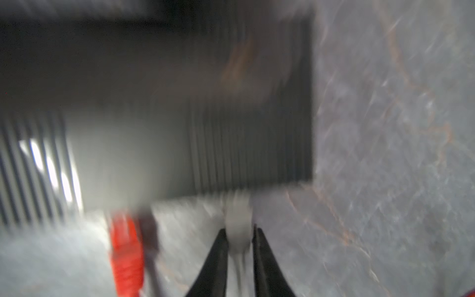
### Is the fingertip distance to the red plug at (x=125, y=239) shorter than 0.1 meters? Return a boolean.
true

